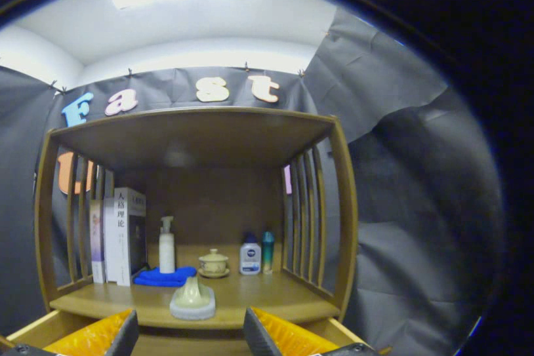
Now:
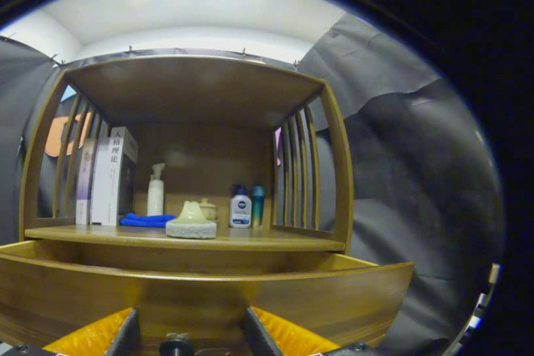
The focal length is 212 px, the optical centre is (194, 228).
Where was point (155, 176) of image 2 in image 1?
[165, 229]
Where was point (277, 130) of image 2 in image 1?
[286, 168]
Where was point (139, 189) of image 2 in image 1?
[150, 242]
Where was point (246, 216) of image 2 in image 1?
[255, 263]
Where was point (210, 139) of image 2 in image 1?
[218, 184]
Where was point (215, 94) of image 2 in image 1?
[215, 142]
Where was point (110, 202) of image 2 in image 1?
[122, 265]
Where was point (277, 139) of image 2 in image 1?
[287, 178]
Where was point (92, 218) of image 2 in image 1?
[108, 277]
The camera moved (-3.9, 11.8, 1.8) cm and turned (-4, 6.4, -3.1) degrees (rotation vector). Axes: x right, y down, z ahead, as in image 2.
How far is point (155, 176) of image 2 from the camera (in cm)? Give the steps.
Same point in image 1: (165, 229)
Lens distortion: too large to triangulate
Depth by eye ≈ 57.1 cm
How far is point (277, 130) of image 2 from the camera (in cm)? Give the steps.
Same point in image 1: (286, 168)
Lens distortion: too large to triangulate
Depth by eye ≈ 54.3 cm
